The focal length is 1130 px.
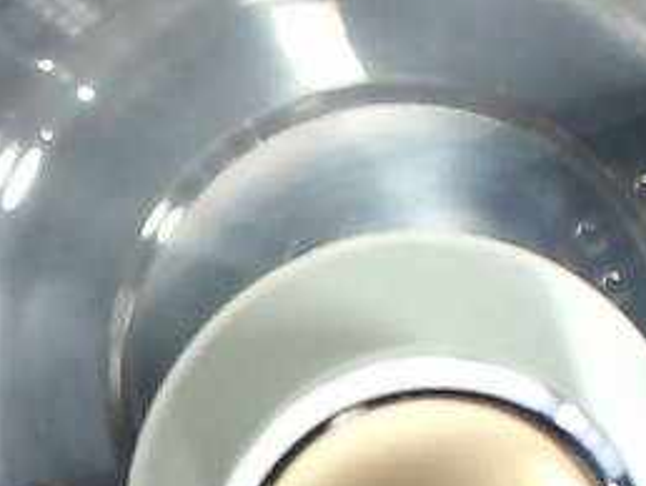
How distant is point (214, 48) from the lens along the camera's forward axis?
24.0cm

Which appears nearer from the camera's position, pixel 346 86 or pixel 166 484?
pixel 166 484

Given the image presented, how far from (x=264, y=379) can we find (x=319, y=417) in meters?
0.016

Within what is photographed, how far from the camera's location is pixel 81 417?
0.848ft

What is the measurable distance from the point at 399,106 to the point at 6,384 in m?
0.104

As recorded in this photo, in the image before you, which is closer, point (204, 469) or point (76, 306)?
point (204, 469)

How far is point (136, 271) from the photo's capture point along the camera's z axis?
0.261 meters

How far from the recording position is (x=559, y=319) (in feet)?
0.405

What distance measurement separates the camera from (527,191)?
0.258 m

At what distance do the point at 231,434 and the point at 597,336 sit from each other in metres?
0.042

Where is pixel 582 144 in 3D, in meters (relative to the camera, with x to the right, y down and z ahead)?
(0.059, -0.023, 0.256)

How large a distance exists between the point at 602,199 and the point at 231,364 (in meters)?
0.151

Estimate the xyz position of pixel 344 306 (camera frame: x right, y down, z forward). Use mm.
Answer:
(2, 7, 123)

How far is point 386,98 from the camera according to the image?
260mm

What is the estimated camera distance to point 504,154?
25.8cm

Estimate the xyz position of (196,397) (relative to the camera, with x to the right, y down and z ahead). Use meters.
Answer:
(-0.014, 0.017, 0.130)

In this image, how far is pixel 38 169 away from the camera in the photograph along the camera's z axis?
0.749ft

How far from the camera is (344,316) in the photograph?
0.122 m

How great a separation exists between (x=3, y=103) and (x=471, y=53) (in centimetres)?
10.2

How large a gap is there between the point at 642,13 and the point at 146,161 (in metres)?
0.113
